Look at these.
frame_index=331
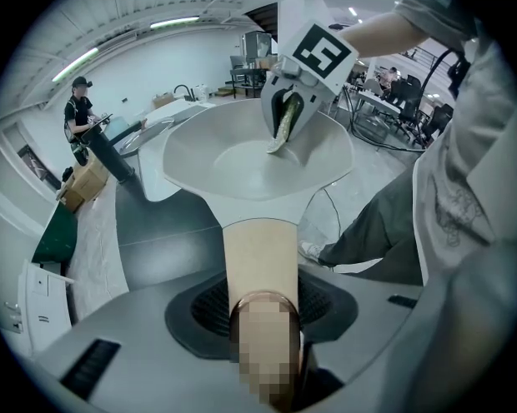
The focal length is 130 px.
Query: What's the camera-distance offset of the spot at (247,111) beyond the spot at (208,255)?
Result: 78 millimeters
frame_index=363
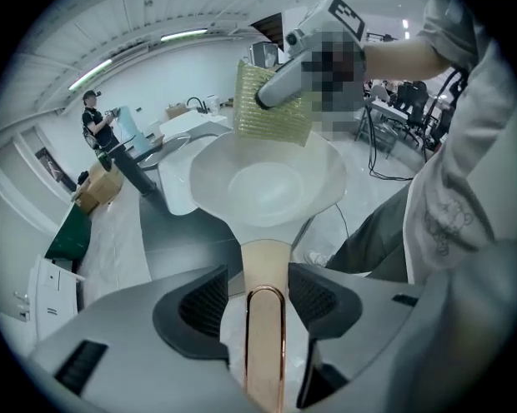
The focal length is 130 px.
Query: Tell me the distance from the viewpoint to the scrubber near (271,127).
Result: 141 millimeters
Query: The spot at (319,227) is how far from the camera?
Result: 1033 millimeters
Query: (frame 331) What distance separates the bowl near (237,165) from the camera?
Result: 261 millimeters
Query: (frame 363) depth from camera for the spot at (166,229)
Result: 277 millimeters
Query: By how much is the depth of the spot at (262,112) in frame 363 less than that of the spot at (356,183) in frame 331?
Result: 1082 millimeters
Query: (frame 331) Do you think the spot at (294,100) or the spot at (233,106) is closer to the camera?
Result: the spot at (294,100)
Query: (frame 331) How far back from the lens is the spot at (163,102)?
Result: 2564 millimeters
